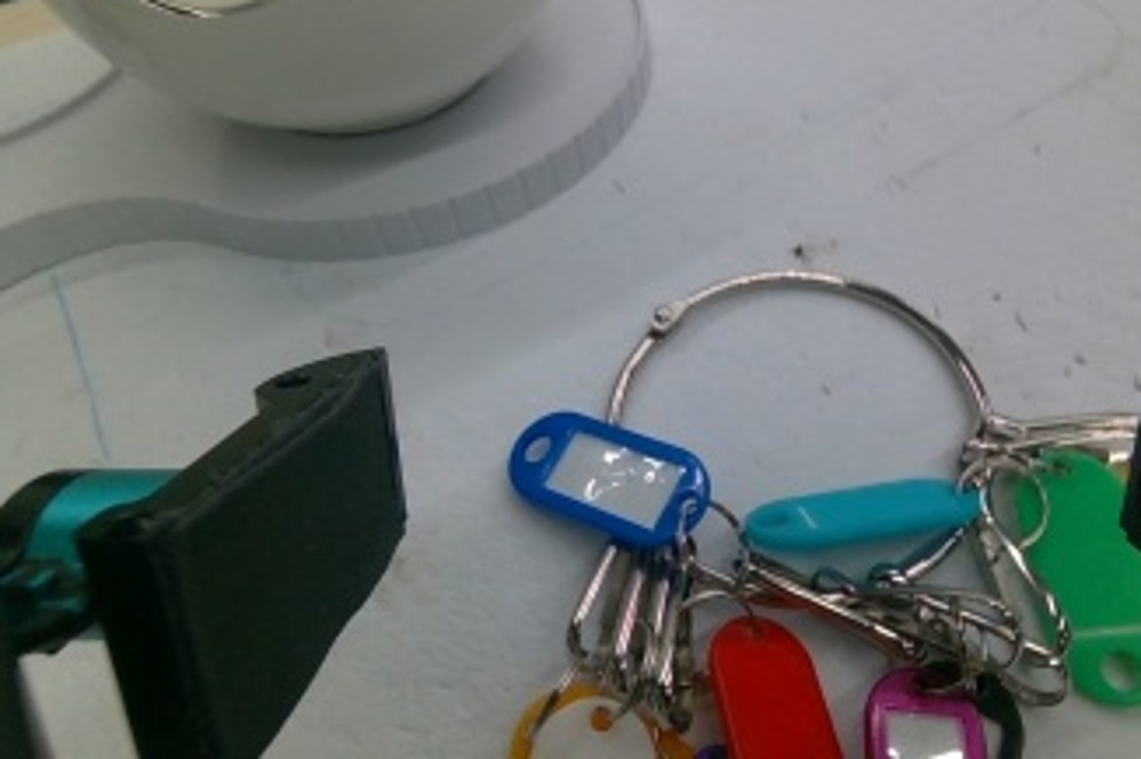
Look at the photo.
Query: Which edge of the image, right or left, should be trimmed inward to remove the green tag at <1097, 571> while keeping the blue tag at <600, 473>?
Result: right
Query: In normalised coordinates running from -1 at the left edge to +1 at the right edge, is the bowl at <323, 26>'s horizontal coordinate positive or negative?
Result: negative
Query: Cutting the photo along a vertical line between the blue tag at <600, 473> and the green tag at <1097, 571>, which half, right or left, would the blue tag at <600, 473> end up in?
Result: left
